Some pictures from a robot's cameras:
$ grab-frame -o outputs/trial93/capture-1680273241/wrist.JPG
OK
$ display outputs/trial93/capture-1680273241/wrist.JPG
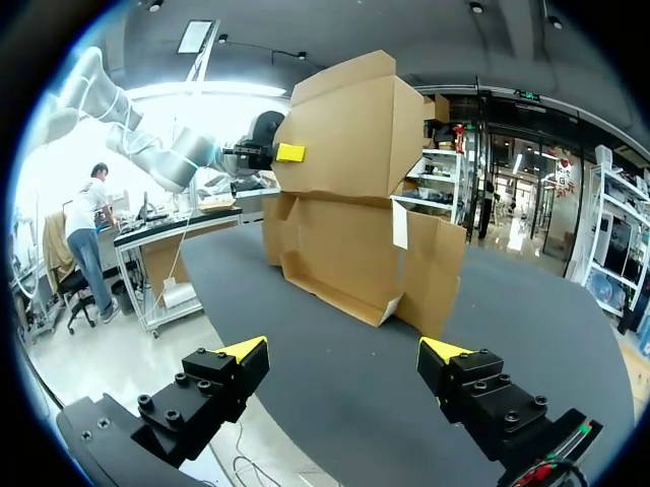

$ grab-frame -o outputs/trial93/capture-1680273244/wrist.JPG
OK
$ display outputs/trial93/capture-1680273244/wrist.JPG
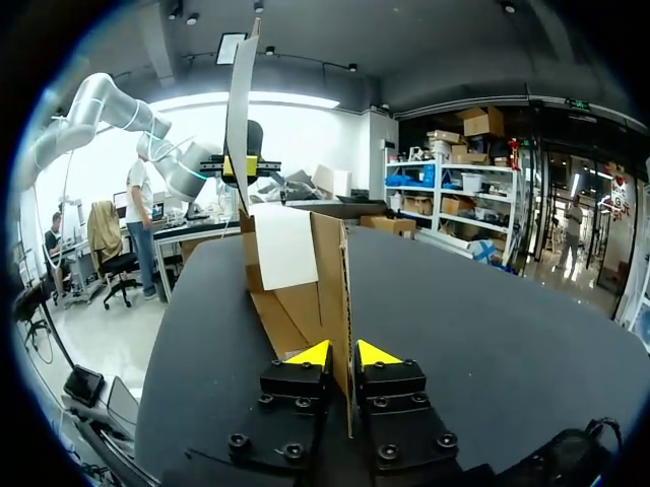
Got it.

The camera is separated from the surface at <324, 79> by 2.581 metres.
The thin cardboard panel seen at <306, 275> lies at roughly 0.139 metres from the camera.
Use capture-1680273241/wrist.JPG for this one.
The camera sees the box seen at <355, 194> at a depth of 0.222 metres.
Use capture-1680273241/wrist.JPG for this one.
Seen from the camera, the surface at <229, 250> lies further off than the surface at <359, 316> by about 0.227 metres.
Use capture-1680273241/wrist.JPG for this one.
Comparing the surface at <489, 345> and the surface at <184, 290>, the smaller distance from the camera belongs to the surface at <489, 345>.
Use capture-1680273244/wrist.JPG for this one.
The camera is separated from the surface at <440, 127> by 2.975 metres.
